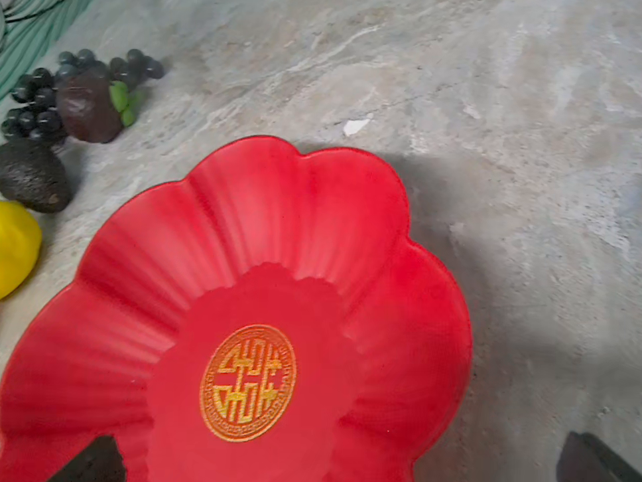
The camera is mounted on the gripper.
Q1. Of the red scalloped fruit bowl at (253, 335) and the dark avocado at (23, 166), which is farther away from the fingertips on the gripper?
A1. The dark avocado.

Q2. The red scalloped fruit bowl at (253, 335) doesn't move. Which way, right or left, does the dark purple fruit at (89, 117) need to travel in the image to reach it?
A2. Right.

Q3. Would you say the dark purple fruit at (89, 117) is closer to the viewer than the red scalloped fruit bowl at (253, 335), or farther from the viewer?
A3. Farther.

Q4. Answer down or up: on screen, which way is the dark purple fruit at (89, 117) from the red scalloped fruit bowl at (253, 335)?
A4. Up.

